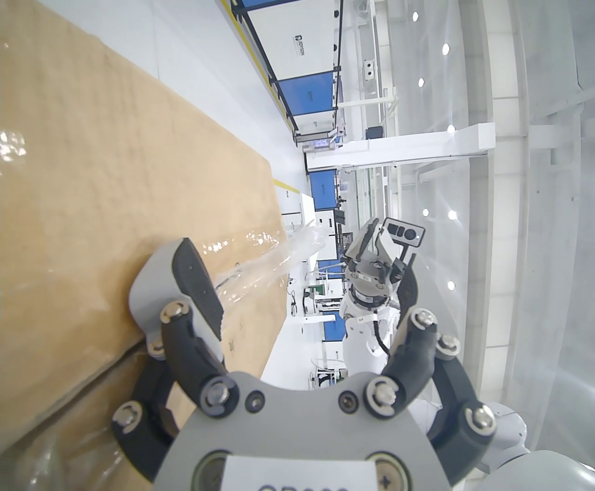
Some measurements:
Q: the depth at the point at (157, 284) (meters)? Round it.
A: 0.08 m
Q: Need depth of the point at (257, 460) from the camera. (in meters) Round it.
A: 0.04 m
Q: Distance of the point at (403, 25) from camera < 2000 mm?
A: nope
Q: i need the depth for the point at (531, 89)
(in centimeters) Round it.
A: 347 cm
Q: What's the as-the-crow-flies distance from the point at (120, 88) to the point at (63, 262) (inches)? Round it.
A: 3 in
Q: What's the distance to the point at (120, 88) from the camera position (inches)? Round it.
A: 3 in
